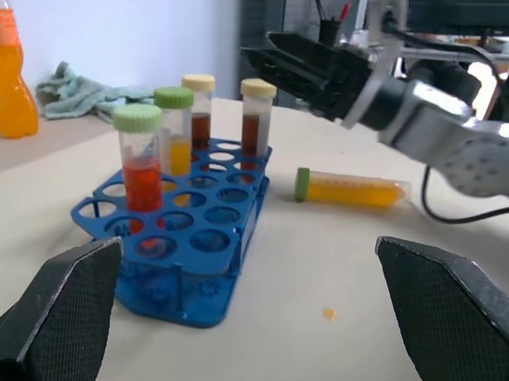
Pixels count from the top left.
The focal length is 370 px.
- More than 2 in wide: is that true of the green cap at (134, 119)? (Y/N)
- N
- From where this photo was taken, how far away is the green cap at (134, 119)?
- 238 mm
